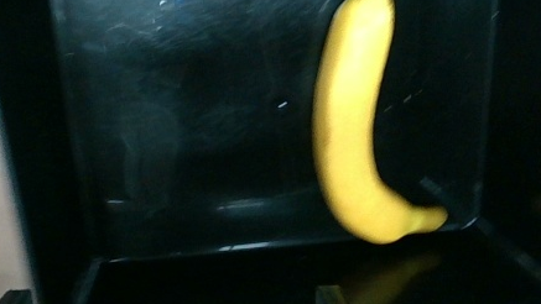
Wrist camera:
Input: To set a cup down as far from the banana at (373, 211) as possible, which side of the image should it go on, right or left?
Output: Left.
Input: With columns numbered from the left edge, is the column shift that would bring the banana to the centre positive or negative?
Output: Negative.
